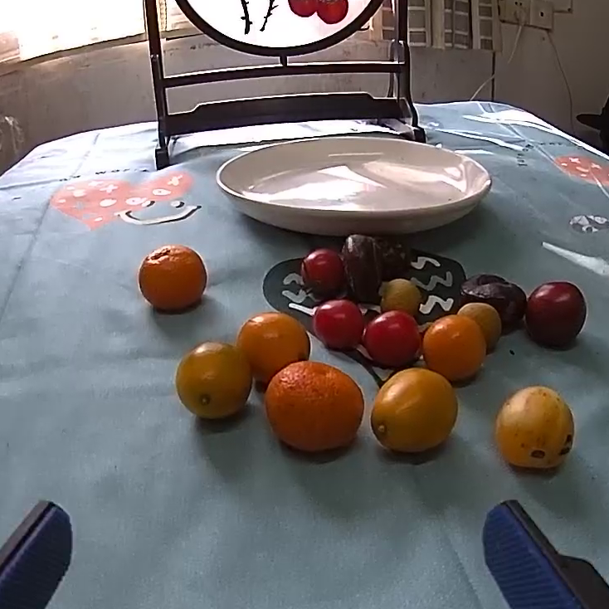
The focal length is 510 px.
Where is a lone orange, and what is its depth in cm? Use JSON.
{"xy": [172, 277], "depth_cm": 32.1}
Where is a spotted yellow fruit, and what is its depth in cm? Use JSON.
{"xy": [535, 426], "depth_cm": 19.8}
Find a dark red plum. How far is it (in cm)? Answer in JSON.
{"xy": [556, 314], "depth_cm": 27.1}
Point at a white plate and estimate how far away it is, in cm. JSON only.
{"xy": [353, 182], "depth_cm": 49.4}
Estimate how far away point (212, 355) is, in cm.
23.9
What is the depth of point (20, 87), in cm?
106.3
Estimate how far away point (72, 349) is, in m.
0.305
